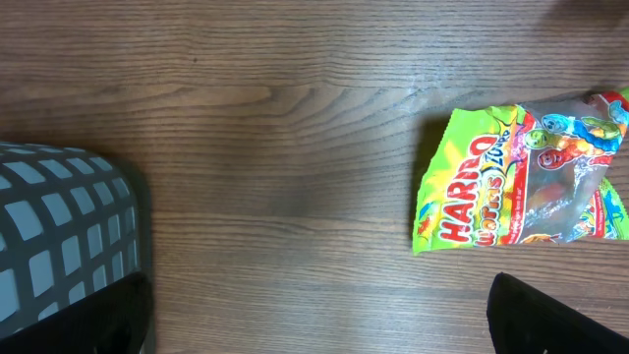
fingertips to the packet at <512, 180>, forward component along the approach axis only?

Around 16.7 centimetres.

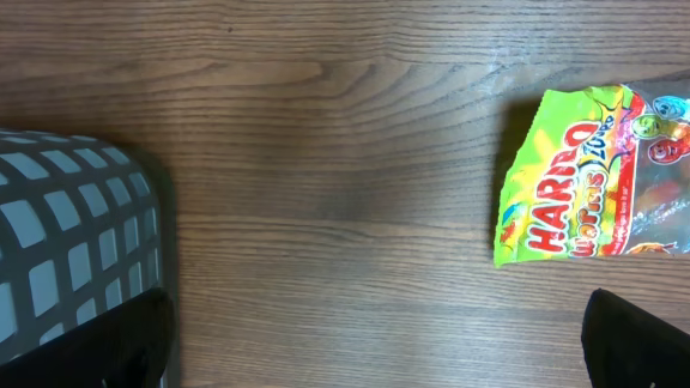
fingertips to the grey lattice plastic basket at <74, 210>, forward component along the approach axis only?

Around 10.0 centimetres.

